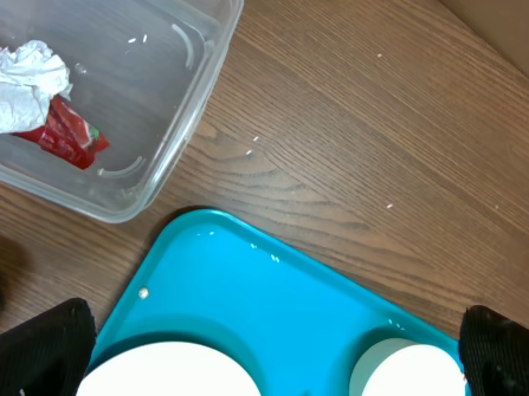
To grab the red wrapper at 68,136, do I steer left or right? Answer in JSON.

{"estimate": "left"}

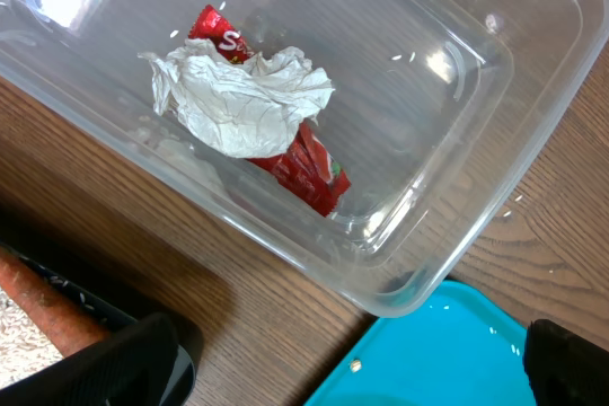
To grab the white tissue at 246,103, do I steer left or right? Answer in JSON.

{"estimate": "left"}

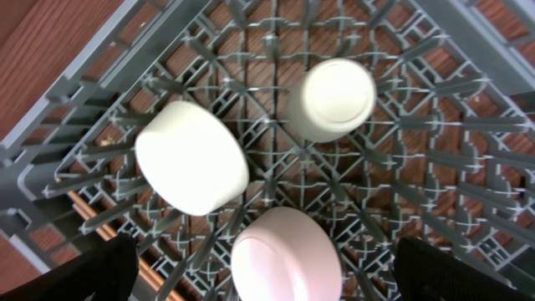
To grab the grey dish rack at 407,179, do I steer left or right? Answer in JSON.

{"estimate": "right"}

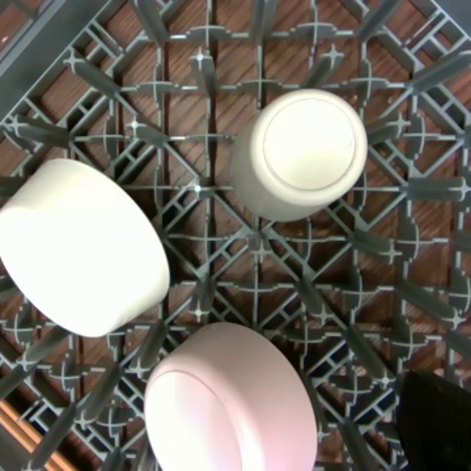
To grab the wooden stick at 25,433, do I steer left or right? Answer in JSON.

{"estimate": "left"}

